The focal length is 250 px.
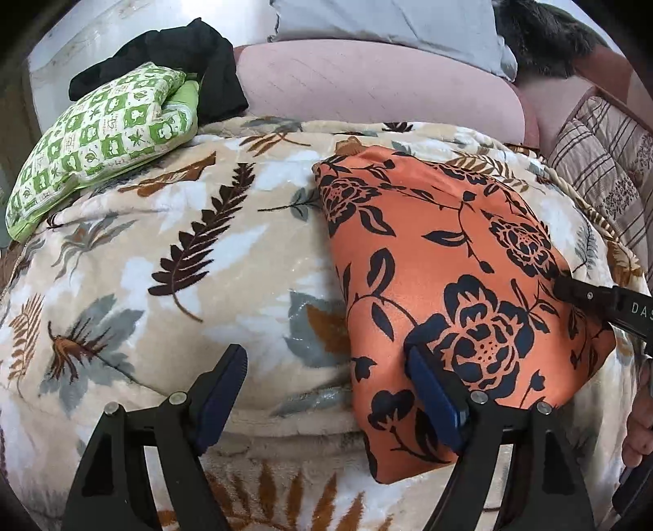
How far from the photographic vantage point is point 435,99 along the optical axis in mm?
351

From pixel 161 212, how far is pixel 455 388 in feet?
1.05

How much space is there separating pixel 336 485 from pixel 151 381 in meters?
0.14

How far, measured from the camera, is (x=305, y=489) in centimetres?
10.3

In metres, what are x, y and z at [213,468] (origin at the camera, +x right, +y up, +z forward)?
(-0.066, -0.111, 0.105)

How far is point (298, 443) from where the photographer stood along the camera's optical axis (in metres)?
0.12

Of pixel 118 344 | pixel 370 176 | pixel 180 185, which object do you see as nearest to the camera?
pixel 118 344

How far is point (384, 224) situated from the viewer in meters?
0.15

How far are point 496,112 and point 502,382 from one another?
55.9cm

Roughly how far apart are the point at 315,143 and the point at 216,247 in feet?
0.73

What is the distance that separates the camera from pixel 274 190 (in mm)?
266

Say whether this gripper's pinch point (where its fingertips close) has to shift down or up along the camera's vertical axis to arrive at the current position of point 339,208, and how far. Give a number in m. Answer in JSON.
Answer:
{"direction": "up", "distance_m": 0.089}

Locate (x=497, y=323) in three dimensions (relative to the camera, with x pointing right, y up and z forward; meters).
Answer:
(0.091, -0.023, 0.109)

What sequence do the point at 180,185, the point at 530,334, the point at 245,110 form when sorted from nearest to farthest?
the point at 530,334 → the point at 180,185 → the point at 245,110

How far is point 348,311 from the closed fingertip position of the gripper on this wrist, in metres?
0.02

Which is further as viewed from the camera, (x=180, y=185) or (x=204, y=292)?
(x=180, y=185)

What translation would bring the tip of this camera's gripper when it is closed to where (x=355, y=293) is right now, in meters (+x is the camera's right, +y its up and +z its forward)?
(0.016, 0.027, 0.005)

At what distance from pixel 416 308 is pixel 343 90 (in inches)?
16.33

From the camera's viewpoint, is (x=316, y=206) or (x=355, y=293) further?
(x=316, y=206)

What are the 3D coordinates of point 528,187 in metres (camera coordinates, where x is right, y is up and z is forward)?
(0.340, 0.156, 0.296)

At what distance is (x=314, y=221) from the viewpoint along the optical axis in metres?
0.24

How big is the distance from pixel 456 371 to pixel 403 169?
0.20m

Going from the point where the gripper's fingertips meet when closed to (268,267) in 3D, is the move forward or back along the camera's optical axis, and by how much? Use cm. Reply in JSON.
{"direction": "forward", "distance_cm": 7.2}

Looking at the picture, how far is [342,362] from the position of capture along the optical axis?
0.16 meters

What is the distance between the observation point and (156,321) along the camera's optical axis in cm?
16.6

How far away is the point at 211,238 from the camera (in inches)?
8.76

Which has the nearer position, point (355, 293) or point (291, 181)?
point (355, 293)
